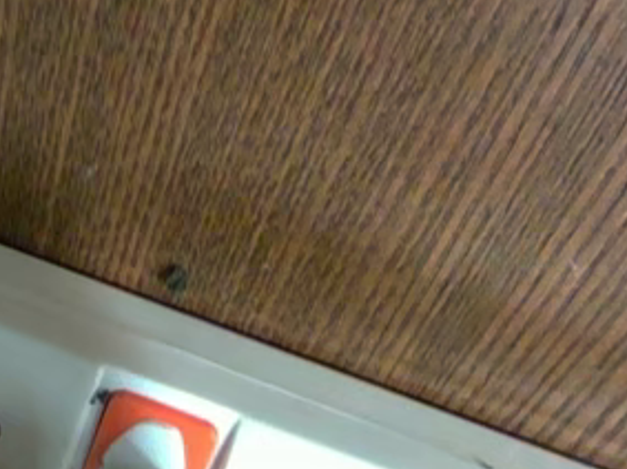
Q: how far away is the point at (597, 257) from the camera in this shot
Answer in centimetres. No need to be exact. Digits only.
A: 10
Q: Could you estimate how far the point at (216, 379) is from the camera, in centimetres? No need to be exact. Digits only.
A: 10
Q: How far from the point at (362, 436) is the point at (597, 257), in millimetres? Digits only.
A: 38
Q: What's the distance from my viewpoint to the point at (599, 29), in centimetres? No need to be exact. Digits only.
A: 9
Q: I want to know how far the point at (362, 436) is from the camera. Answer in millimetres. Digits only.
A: 100
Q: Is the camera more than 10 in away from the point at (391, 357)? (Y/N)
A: N.
